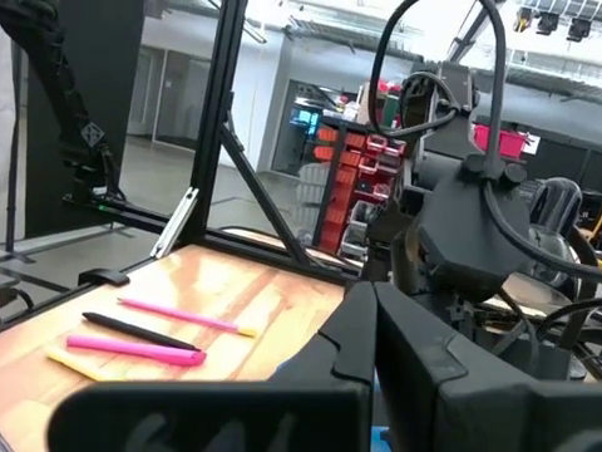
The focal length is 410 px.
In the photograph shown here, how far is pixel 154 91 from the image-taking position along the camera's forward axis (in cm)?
493.2

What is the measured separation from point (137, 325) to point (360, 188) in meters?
2.009

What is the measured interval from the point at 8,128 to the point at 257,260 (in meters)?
1.954

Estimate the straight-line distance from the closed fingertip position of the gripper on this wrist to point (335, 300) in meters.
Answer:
0.566

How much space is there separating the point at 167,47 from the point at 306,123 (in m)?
1.830

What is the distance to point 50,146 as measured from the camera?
2.344 m

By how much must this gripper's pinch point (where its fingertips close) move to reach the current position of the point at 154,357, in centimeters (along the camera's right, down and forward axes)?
(-16.6, 11.4, 31.3)

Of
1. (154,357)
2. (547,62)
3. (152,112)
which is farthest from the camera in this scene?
(152,112)

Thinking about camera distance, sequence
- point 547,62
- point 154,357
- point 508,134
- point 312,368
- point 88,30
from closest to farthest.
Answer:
point 312,368, point 154,357, point 508,134, point 88,30, point 547,62

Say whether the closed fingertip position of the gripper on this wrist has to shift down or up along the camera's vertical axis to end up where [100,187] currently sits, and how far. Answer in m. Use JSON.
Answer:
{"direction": "up", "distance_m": 0.093}

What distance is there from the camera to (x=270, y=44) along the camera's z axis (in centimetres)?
489.7

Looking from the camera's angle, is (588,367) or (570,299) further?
(588,367)

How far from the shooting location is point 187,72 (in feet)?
15.797

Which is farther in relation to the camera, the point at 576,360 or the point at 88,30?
the point at 88,30

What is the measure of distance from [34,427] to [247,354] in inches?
7.94

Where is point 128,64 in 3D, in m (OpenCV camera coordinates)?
(-1.118, -1.050, 2.729)

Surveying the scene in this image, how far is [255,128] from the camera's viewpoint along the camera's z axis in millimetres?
5017

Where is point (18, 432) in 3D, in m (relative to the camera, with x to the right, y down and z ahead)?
(-0.205, 0.150, 0.309)

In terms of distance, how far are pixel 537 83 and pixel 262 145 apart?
320.0 centimetres

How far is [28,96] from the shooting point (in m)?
2.123

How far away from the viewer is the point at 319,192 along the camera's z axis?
2527 mm

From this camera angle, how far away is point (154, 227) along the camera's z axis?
0.802m

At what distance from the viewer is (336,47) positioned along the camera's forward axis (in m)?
4.800

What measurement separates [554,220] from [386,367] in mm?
485

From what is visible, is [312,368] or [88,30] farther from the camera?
[88,30]

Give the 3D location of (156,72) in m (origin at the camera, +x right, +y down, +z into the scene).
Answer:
(-1.693, -1.807, 4.908)

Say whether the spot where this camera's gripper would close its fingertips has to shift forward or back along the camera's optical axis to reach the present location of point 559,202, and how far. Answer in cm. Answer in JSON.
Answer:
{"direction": "forward", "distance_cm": 36.6}
